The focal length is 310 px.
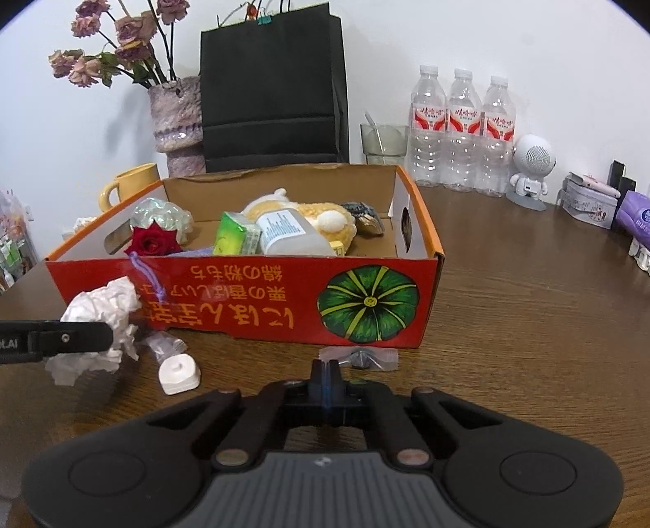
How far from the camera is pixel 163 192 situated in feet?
1.282

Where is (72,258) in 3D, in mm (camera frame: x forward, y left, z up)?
(231, 253, 13)

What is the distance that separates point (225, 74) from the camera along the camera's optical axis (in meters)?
0.449

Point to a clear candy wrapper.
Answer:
[359, 357]

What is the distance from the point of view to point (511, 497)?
3.4 cm

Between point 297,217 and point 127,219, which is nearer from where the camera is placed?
point 297,217

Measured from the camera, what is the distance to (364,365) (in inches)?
7.19

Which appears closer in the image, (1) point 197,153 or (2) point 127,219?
(2) point 127,219

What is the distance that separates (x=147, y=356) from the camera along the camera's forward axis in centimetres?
19.4

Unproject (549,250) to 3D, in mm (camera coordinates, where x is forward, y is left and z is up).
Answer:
(321, -291, 26)

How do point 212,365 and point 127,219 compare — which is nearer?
point 212,365

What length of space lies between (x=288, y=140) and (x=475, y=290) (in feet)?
1.248

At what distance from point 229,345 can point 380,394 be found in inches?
5.70

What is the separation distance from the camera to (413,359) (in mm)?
187

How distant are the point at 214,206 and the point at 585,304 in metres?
0.463

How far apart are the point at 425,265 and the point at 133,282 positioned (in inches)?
7.60

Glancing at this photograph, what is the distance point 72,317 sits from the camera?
140mm

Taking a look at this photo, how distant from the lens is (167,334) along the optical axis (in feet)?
0.658
